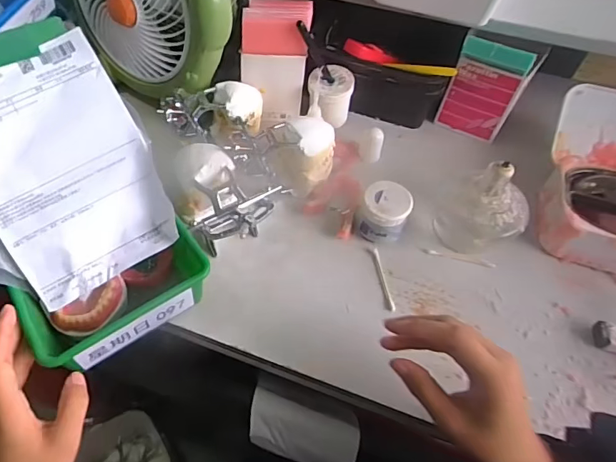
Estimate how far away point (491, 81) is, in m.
0.56
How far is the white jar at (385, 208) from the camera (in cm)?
51.2
